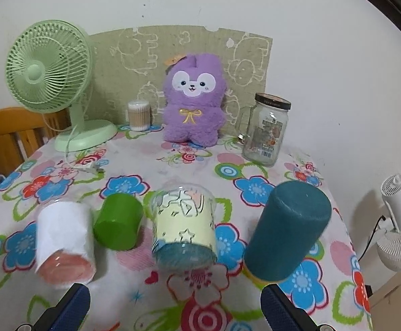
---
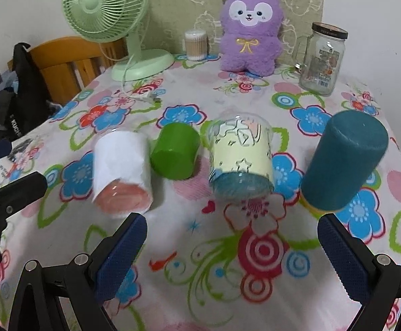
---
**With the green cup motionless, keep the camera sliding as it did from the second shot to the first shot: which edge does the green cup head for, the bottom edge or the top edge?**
the bottom edge

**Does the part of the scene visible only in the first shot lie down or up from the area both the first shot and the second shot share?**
up

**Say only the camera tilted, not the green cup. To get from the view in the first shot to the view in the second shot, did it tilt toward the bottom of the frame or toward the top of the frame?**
toward the bottom of the frame

